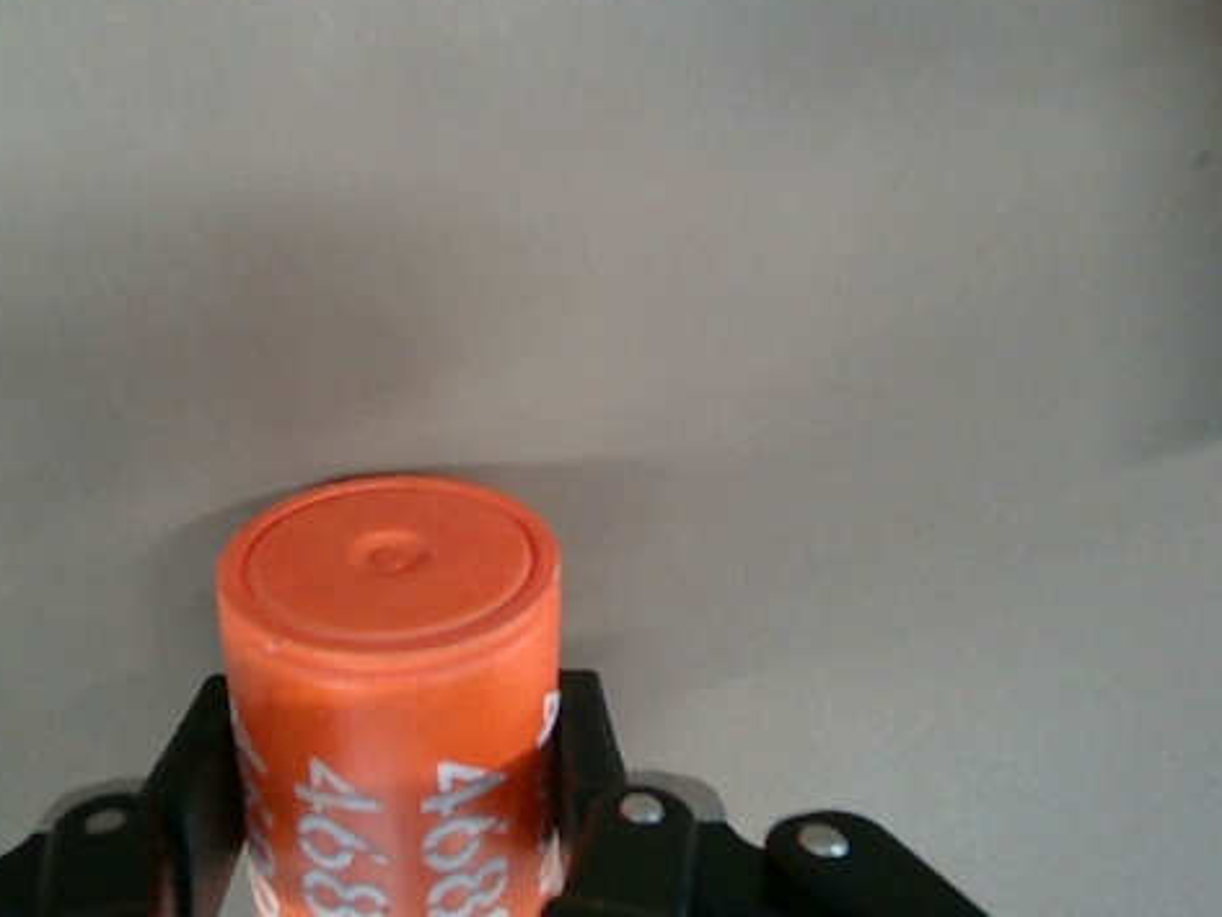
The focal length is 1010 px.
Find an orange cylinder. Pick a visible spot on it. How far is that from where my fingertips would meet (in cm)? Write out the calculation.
Where the fingertips would meet: pixel (403, 727), depth ≈ 16.4 cm
Orange cylinder: pixel (387, 607), depth ≈ 12.3 cm
Ahead = object depth − fingertip depth = 12.3 − 16.4 = -4.1 cm
Right of the fingertips ≈ 0.1 cm
Down from the fingertips ≈ -3.1 cm
Straight-line distance = √(ahead² + right² + down²) = √((-4.1)² + 0.1² + (-3.1)²) = 5.1 cm
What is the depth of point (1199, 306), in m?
0.167
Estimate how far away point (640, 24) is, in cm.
14.0
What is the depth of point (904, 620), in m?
0.179
